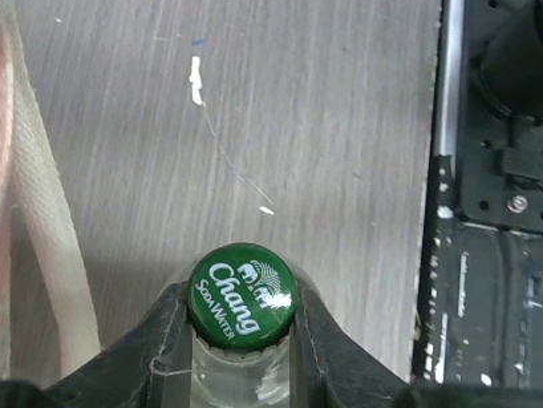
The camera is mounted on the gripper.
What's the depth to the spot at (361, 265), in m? 0.307 m
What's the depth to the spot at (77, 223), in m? 0.287 m
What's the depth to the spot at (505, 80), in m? 0.319 m
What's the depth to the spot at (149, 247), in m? 0.290 m
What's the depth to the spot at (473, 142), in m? 0.332 m
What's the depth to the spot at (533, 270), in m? 0.323 m
